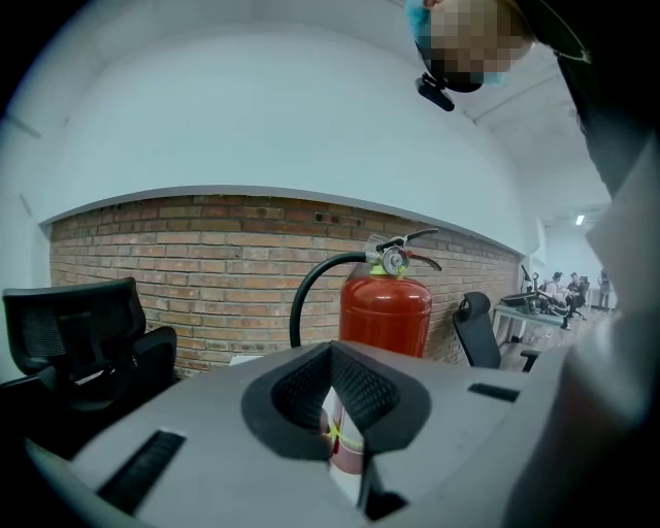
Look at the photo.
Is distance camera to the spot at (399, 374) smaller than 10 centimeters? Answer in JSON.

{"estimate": true}

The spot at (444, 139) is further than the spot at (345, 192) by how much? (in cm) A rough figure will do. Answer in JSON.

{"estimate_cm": 18}

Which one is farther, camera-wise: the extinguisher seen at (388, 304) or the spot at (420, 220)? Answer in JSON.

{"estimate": "spot at (420, 220)"}

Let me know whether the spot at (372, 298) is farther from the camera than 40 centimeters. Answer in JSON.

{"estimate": false}

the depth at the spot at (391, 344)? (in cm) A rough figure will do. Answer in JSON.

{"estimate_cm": 16}

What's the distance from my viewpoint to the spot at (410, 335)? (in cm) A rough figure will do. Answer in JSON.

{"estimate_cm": 16}

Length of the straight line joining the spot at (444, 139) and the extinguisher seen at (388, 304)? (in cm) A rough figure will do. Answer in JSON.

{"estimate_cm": 130}

